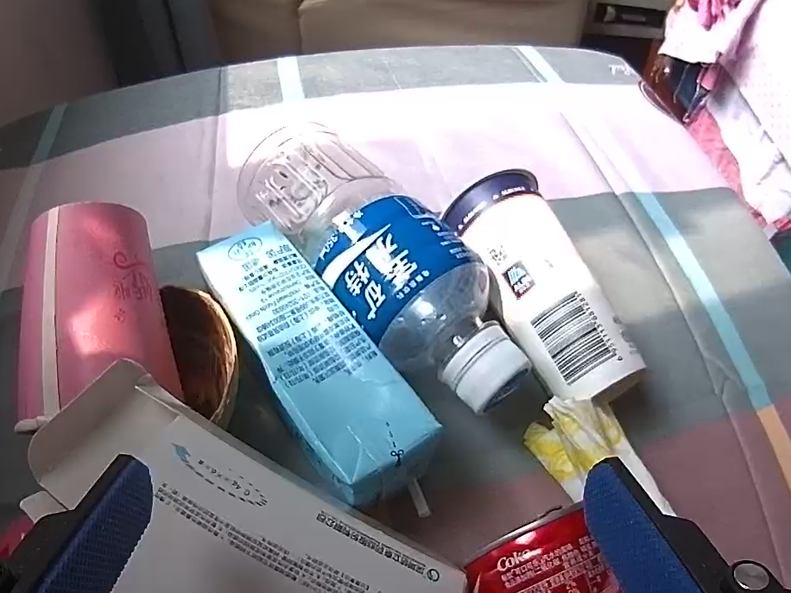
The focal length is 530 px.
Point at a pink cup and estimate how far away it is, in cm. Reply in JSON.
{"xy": [94, 291], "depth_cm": 17.5}
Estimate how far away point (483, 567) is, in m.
0.152
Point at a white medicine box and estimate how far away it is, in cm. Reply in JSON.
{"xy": [293, 576], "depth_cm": 13.1}
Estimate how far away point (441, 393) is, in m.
0.232
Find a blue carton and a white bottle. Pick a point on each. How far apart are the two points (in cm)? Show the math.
Blue carton: pixel (319, 369), depth ~ 18.9 cm
White bottle: pixel (552, 291), depth ~ 20.8 cm
Gap in the image plane ~ 9.7 cm
Depth gap = 20.8 - 18.9 = 1.9 cm
Distance = sqrt(gap in the image plane**2 + depth gap**2) = sqrt(9.7**2 + 1.9**2) = 9.9 cm
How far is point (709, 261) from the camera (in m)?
0.271
